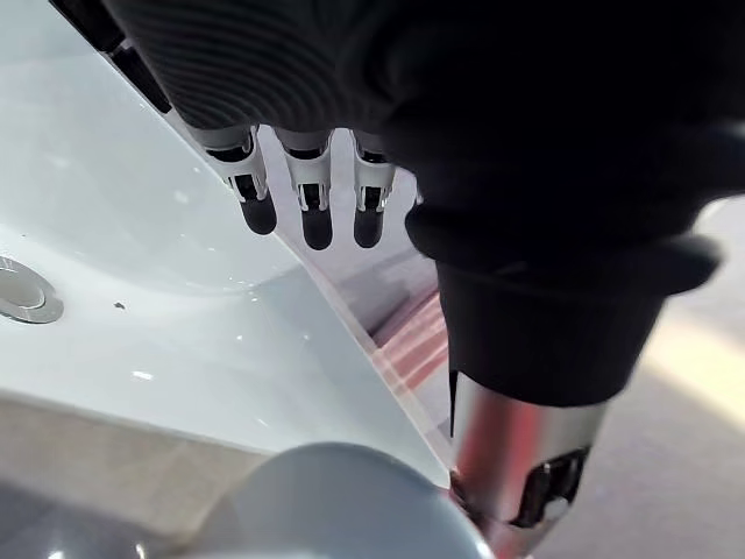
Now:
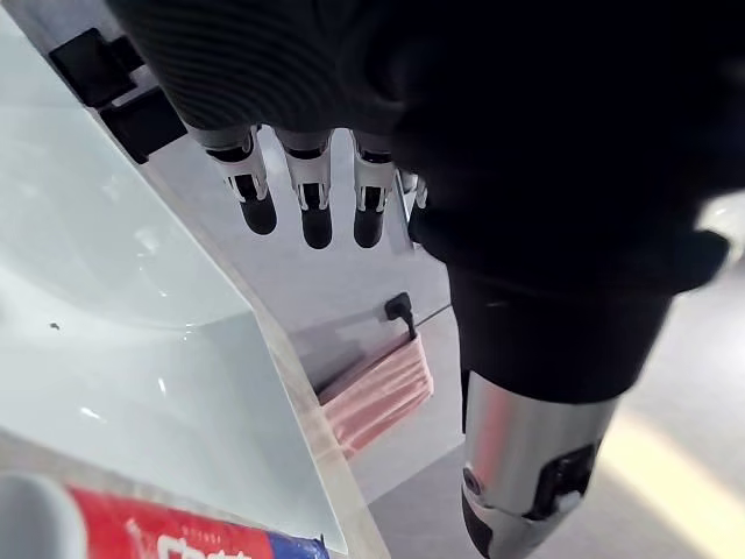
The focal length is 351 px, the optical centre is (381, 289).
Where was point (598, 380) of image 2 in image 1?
on the gripper
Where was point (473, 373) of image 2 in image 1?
on the gripper
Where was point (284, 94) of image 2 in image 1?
on the gripper
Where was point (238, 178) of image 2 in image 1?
on the gripper
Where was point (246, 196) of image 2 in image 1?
on the gripper
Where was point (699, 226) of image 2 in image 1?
on the gripper
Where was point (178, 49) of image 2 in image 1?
on the gripper
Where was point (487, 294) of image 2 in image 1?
on the gripper
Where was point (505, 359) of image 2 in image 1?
on the gripper
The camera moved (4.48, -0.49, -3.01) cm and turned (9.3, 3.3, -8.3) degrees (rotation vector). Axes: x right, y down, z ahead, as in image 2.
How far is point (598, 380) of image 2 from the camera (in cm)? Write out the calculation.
Same point in image 1: it moves with the camera, so can't triangulate
Depth by eye ~ 6.2 cm
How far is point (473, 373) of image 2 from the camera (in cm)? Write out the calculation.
Same point in image 1: it moves with the camera, so can't triangulate
Depth by eye ~ 7.2 cm
